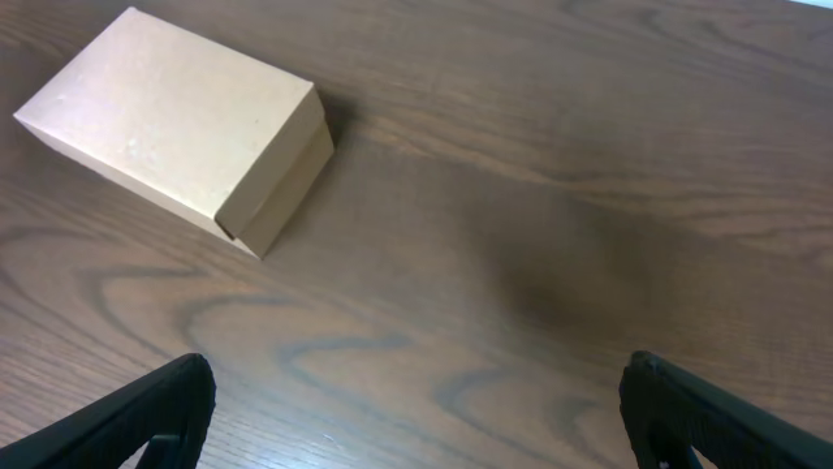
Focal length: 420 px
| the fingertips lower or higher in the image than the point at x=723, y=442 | Higher |
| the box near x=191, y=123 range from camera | 32 cm |
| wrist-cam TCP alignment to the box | Left: 17 cm, up: 1 cm |
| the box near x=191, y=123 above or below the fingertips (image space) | Above |
